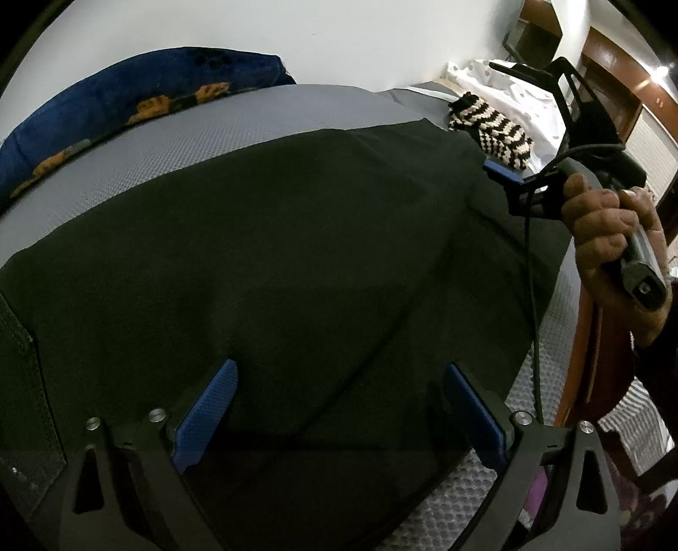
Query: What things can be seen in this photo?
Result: A dark garment on a grey bed, a dark blue item with orange patterns, a black-and-white patterned cloth, white fabric, and a hand holding a gripper device with a cable are in view.
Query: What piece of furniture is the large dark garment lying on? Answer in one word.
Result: Bed
Query: Could you estimate how far the spot at 427,413 is from the camera?
Result: 11.8 centimeters
Query: If I'm looking through this camera, how far away is the spot at 495,226?
Result: 21.9 centimeters
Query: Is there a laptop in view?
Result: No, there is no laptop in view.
